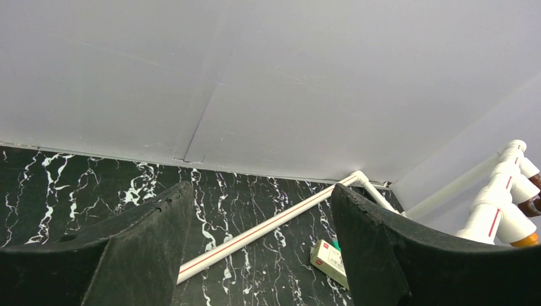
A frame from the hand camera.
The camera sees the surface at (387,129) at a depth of 0.761 m.
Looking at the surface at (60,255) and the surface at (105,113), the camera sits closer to the surface at (60,255).
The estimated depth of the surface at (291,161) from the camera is 0.762 m.
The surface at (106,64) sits 0.443 m from the camera.
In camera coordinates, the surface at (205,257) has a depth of 0.499 m.
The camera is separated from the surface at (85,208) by 0.485 m.
